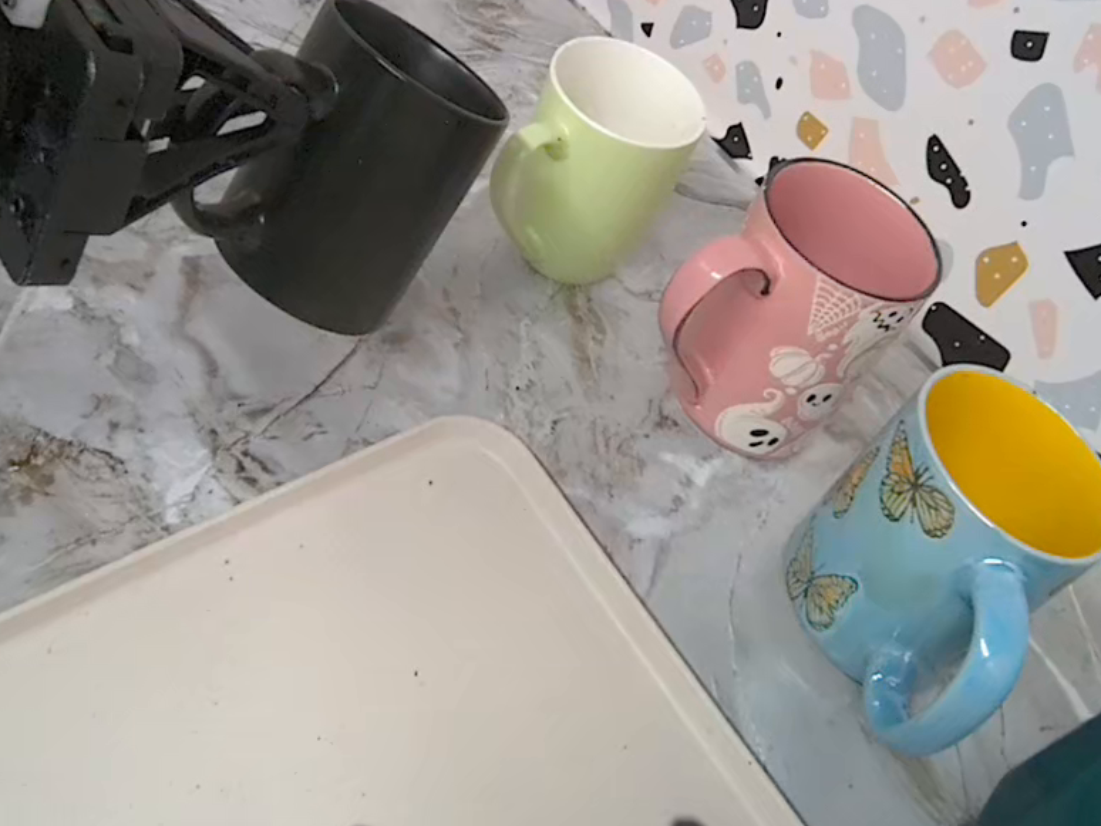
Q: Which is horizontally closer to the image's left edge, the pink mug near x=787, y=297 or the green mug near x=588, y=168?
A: the green mug
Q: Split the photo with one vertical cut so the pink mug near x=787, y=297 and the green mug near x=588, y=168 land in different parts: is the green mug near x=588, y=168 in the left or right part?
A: left
